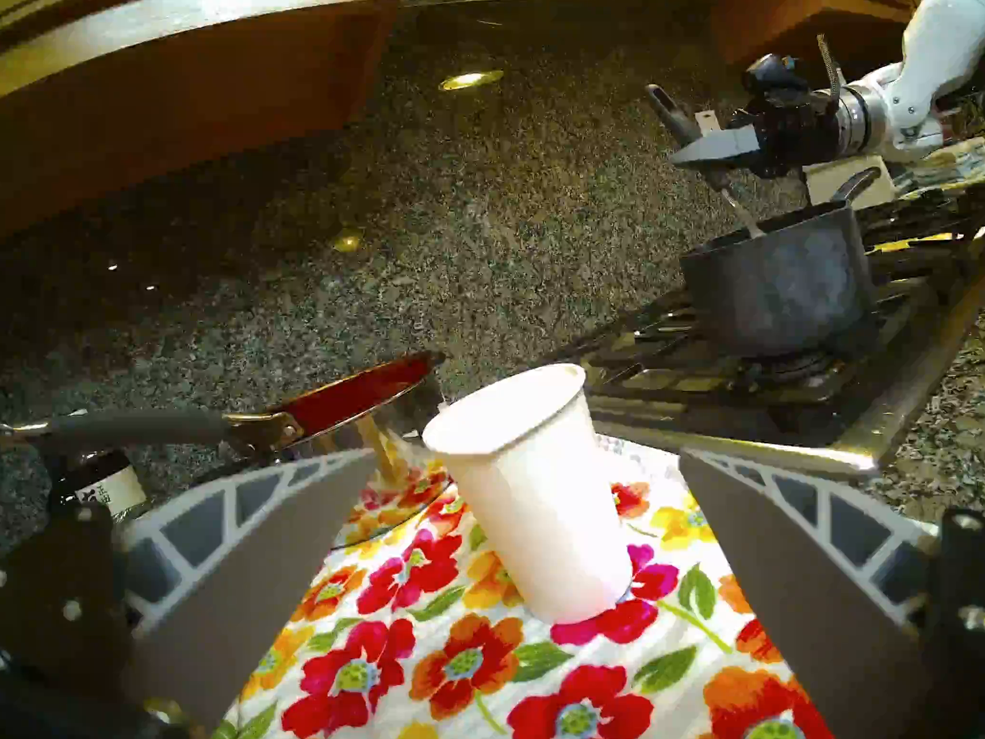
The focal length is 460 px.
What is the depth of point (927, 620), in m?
0.046
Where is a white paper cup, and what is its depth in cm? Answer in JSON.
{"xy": [530, 492], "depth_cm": 18.9}
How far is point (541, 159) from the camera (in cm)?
80.5
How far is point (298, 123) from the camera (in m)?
0.585
